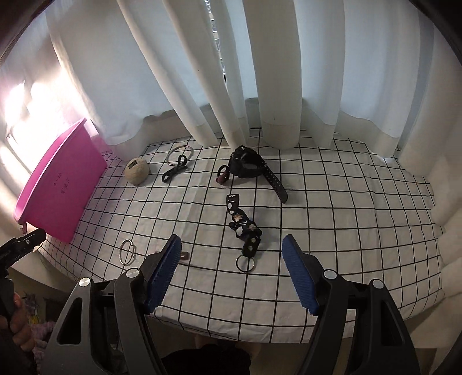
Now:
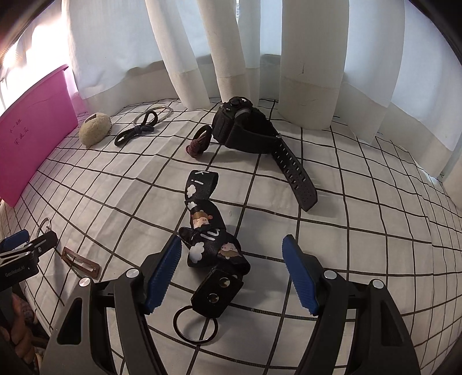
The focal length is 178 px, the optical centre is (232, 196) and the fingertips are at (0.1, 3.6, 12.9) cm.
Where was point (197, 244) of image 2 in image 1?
[239, 227]
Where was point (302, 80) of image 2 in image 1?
[274, 123]
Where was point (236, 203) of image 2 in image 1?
[250, 205]
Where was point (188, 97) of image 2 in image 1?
[203, 140]
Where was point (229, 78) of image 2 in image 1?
[231, 133]
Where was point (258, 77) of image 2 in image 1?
[246, 121]
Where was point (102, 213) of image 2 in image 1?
[178, 225]
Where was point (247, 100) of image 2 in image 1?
[244, 147]
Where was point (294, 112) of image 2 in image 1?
[273, 141]
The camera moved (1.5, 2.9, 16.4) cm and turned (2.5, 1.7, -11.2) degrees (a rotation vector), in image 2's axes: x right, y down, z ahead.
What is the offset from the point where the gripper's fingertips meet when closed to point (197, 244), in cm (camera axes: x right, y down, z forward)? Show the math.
In image 1: (239, 227)
Lens distortion: too large to triangulate
Depth ≈ 10.7 cm
Right of the camera = (x − centre x) × depth ÷ focal length = (197 − 232) × 10.7 ÷ 178 = -2.1 cm
Down from the camera = (y − centre y) × depth ÷ focal length = (244 − 196) × 10.7 ÷ 178 = 2.9 cm
From the fingertips = (right, down, depth) − fingertips = (-2.1, 2.9, 10.7) − (0.1, 3.6, 12.9) = (-2.2, -0.7, -2.2) cm
Would closing now pinch that exact spot? maybe
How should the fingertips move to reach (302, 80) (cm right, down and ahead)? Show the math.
In image 1: (274, 123)
Lens distortion: too large to triangulate
Depth ≈ 17.1 cm
Right of the camera ≈ 8.6 cm
Down from the camera ≈ -14.3 cm
From the fingertips = (right, down, depth) − fingertips = (8.6, -14.3, 17.1) − (0.1, 3.6, 12.9) = (8.5, -17.9, 4.2) cm
Would closing now pinch that exact spot? no
